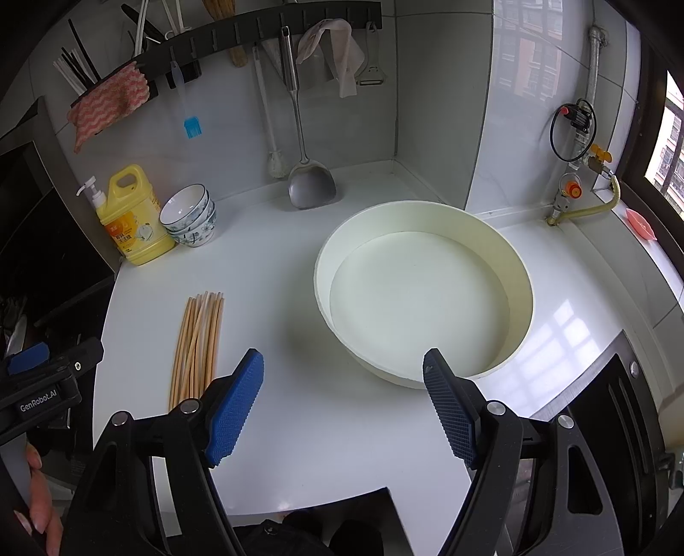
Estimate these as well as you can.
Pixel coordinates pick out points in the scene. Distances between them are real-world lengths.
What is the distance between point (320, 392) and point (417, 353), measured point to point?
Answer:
Around 5.1 in, point to point.
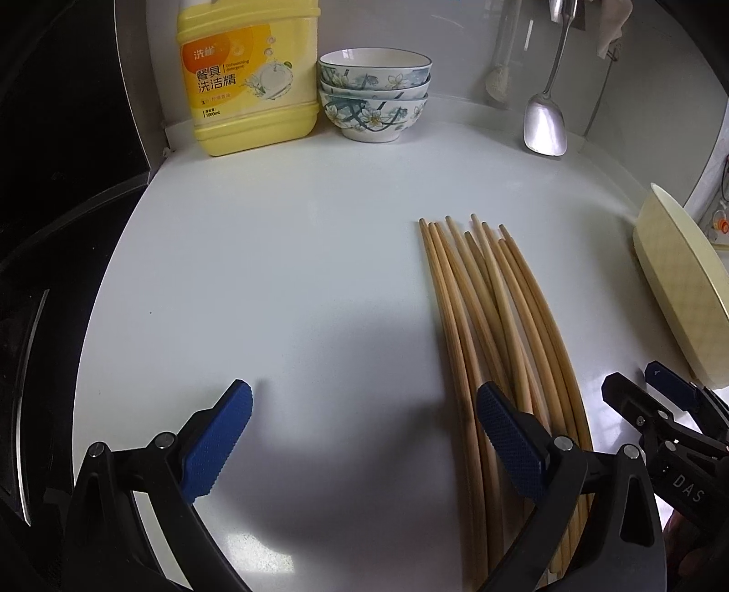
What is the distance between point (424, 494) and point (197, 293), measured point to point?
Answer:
Around 6.4 in, point to point.
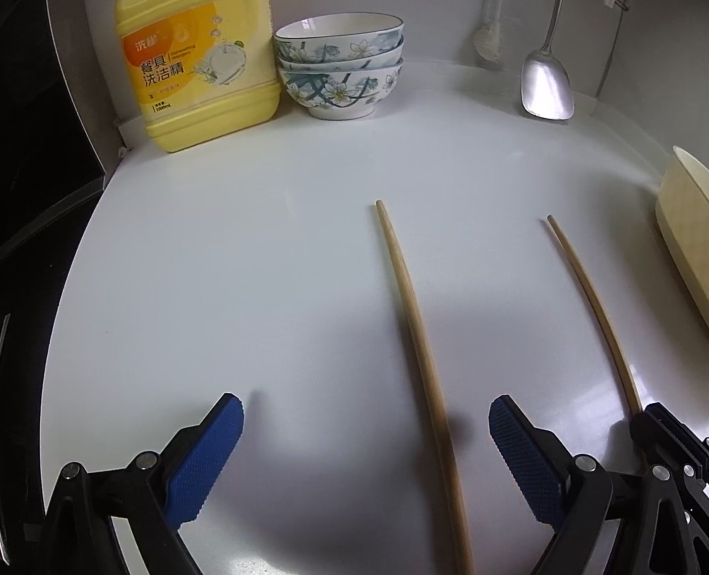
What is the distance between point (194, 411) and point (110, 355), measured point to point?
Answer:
Around 2.8 in, point to point.
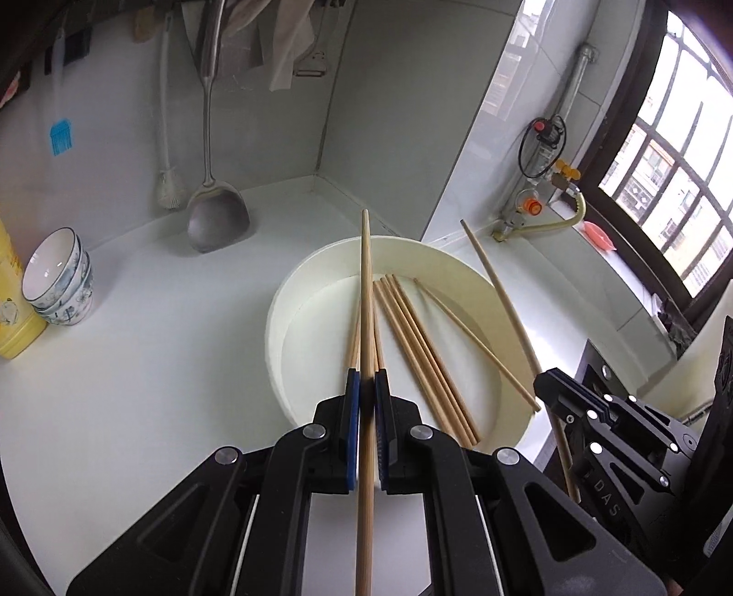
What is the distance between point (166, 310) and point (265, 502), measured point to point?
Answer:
Around 13.5 in, point to point.
